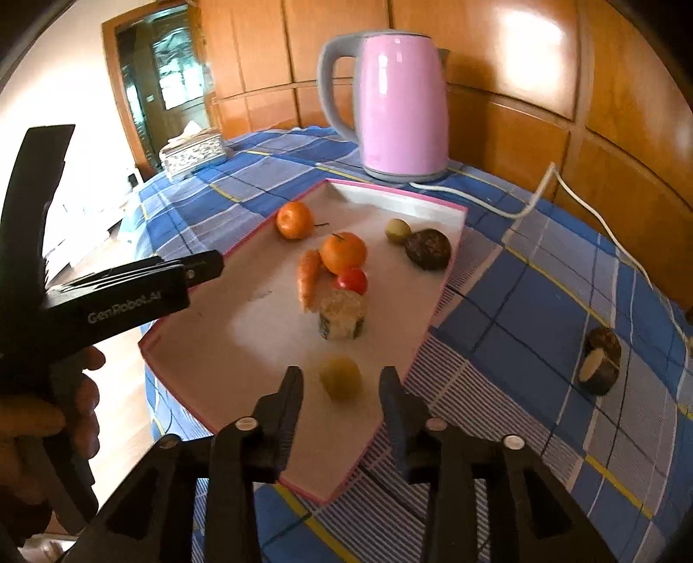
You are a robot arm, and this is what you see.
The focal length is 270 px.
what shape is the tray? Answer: rectangular
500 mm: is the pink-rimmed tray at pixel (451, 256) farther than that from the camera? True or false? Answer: false
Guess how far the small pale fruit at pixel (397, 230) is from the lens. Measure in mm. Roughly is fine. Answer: 255 mm
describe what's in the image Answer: A black gripper is held over a pink-rimmed tray of small fruit and vegetable items on a blue plaid cloth, with a pink kettle behind it.
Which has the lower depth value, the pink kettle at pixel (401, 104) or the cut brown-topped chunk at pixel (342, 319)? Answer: the cut brown-topped chunk
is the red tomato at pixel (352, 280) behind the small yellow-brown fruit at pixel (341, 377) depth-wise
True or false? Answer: true
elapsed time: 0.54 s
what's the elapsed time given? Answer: 0.54 s
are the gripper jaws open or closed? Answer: open
